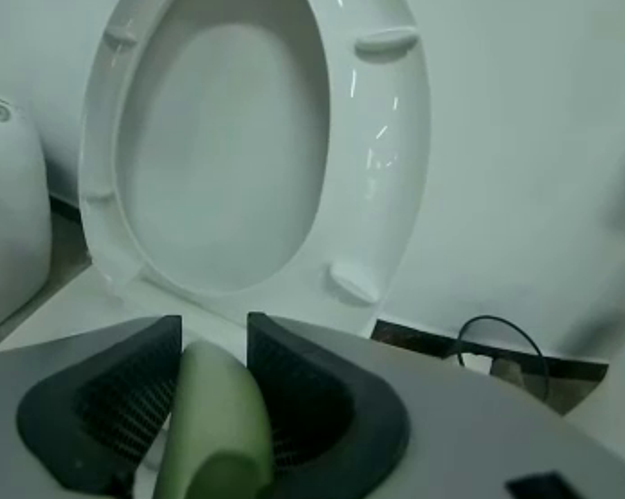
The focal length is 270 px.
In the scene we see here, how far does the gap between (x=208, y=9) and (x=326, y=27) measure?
132 mm

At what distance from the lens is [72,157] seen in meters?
0.636

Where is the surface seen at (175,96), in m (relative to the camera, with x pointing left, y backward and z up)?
(0.135, -0.226, 0.158)

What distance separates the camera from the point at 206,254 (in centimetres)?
29.0

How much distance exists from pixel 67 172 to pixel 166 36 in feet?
2.881

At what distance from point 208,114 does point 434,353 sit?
87.9cm

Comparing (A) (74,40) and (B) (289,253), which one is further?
(A) (74,40)

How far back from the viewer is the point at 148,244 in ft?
0.858

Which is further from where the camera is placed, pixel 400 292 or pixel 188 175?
pixel 400 292

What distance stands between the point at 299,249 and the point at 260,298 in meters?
0.067

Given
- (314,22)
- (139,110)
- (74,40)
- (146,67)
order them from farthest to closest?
(74,40)
(139,110)
(146,67)
(314,22)

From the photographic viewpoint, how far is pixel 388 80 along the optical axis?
0.177m

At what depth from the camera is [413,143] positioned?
190 millimetres

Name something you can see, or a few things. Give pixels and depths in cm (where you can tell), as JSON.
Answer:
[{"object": "raised seat", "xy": [247, 103], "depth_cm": 23.5}, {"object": "cable", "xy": [503, 343]}, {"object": "green handle", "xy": [202, 462]}]

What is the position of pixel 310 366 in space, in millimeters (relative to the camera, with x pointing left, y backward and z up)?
(-1, -82, -34)

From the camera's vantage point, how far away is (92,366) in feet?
0.188

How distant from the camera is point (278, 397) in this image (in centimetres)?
10.0

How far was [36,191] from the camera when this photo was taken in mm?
452
